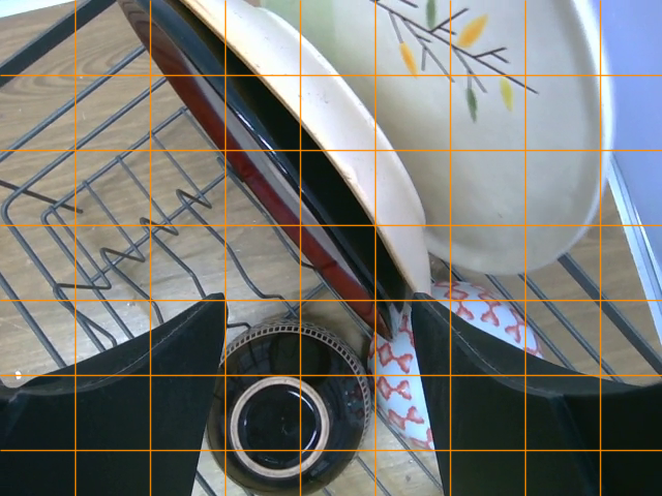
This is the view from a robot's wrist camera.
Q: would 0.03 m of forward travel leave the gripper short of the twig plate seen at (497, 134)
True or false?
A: True.
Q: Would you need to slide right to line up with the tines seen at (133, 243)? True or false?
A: False.
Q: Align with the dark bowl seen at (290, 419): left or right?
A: Pretty sure it's left.
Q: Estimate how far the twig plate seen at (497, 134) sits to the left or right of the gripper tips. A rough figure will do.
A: I'd say 0.07 m to the right.
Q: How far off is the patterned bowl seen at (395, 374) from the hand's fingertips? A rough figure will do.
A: Close to 0.11 m.
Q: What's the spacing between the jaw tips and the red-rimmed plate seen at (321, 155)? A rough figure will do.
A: That's about 0.06 m.
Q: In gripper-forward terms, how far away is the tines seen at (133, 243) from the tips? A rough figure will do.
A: Around 0.13 m forward.
